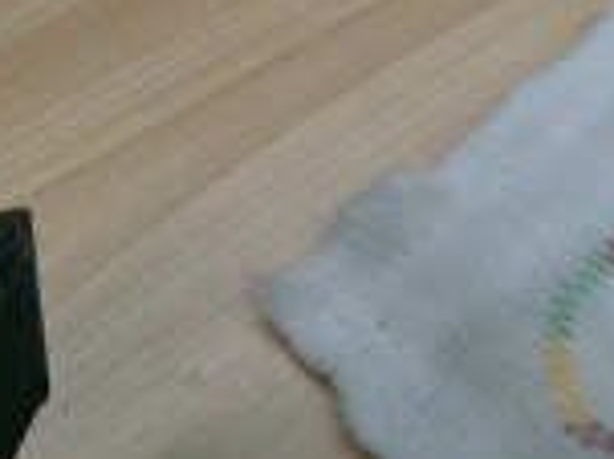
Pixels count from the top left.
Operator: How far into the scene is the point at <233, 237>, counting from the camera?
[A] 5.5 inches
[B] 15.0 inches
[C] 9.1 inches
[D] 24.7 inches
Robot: [A]
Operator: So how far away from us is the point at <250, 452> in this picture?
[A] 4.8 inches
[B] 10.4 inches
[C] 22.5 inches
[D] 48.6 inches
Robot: [A]
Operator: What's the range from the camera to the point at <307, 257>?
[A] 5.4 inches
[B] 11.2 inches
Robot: [A]
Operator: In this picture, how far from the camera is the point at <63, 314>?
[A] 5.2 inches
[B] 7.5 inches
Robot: [A]
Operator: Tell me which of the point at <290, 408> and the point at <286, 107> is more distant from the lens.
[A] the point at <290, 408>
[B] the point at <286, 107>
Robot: [B]
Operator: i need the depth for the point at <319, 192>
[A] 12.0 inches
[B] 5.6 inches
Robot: [B]
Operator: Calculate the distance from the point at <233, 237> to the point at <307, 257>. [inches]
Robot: 0.5 inches
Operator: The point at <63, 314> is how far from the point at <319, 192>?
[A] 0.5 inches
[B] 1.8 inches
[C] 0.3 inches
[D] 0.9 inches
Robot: [B]
